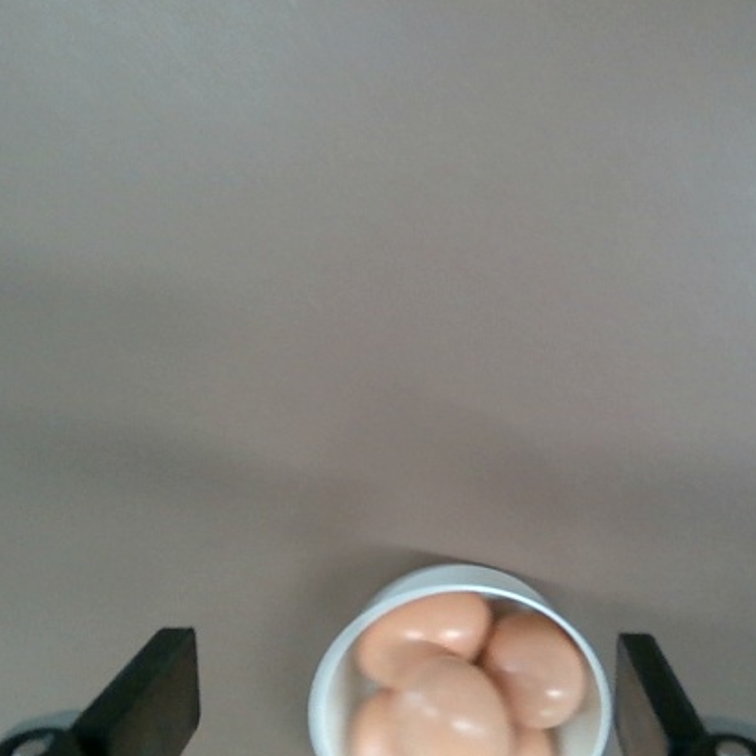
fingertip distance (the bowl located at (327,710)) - 6.0 inches
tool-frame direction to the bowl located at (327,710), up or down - down
